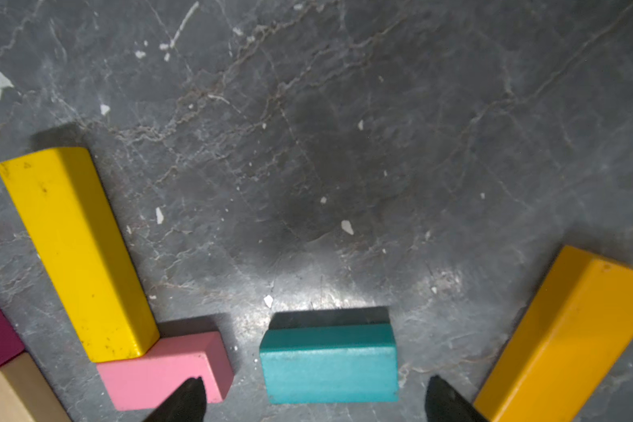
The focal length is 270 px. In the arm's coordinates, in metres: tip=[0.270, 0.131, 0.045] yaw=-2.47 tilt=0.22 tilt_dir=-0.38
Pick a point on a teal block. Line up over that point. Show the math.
Teal block: pixel (331, 363)
Spot straight below the gripper: (329, 344)
Error right in the picture ≈ 0.001 m
Error up in the picture ≈ -0.008 m
Picture right, in the arm's axes = (cos(yaw), sin(yaw)) = (cos(-2.47), sin(-2.47)) = (-0.783, -0.622)
Picture up, in the arm's axes = (-sin(yaw), cos(yaw)) = (0.622, -0.783)
Move = error right × picture right + error up × picture up = 0.001 × (-0.783, -0.622) + (-0.008) × (0.622, -0.783) = (-0.006, 0.006) m
Goal = tip + move = (0.270, 0.131) + (-0.006, 0.006) = (0.264, 0.137) m
Length of the move = √((-0.006)² + 0.006²) = 0.008 m
Already lined up (within 0.02 m)? 0.008 < 0.02, so yes
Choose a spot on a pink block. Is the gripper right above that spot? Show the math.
Pink block: pixel (141, 380)
Spot straight below the gripper: (329, 344)
Error right in the picture ≈ -0.092 m
Error up in the picture ≈ -0.025 m
Picture right, in the arm's axes = (cos(yaw), sin(yaw)) = (cos(-2.47), sin(-2.47)) = (-0.783, -0.622)
Picture up, in the arm's axes = (-sin(yaw), cos(yaw)) = (0.622, -0.783)
Move = error right × picture right + error up × picture up = -0.092 × (-0.783, -0.622) + (-0.025) × (0.622, -0.783) = (0.056, 0.077) m
Goal = tip + move = (0.270, 0.131) + (0.056, 0.077) = (0.326, 0.208) m
Length of the move = √(0.056² + 0.077²) = 0.095 m
Lined up (within 0.02 m)? 0.095 ≥ 0.02, so no
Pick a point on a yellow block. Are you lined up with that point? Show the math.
Yellow block: pixel (594, 301)
Spot straight below the gripper: (329, 344)
Error right in the picture ≈ 0.098 m
Error up in the picture ≈ 0.025 m
Picture right, in the arm's axes = (cos(yaw), sin(yaw)) = (cos(-2.47), sin(-2.47)) = (-0.783, -0.622)
Picture up, in the arm's axes = (-sin(yaw), cos(yaw)) = (0.622, -0.783)
Move = error right × picture right + error up × picture up = 0.098 × (-0.783, -0.622) + 0.025 × (0.622, -0.783) = (-0.061, -0.081) m
Goal = tip + move = (0.270, 0.131) + (-0.061, -0.081) = (0.209, 0.050) m
Length of the move = √((-0.061)² + (-0.081)²) = 0.101 m
Lined up (within 0.02 m)? 0.101 ≥ 0.02, so no
